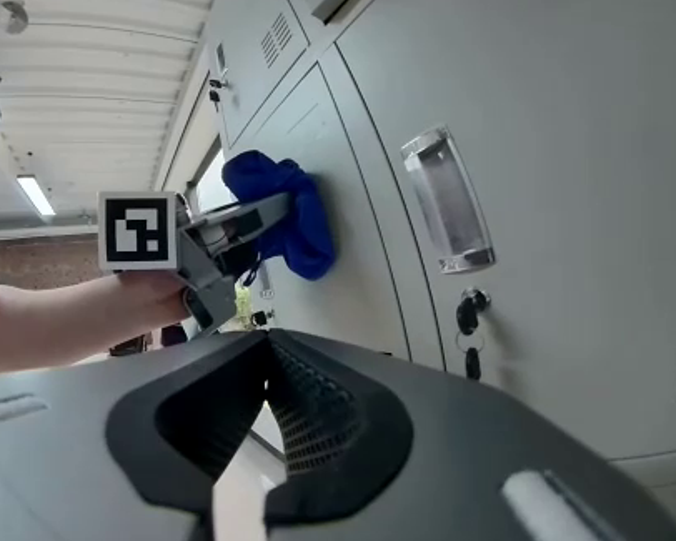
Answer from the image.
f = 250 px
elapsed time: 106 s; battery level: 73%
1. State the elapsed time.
The elapsed time is 106 seconds.
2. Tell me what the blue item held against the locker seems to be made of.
It seems to be made of soft fabric.
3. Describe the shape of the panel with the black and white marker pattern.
It is square.
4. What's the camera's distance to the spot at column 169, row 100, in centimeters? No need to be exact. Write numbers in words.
one hundred fifty-eight centimetres
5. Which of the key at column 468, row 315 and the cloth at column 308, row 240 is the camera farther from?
the cloth
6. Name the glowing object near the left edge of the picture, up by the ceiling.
A tube light
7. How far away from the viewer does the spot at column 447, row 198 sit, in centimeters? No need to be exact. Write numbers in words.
nineteen centimetres
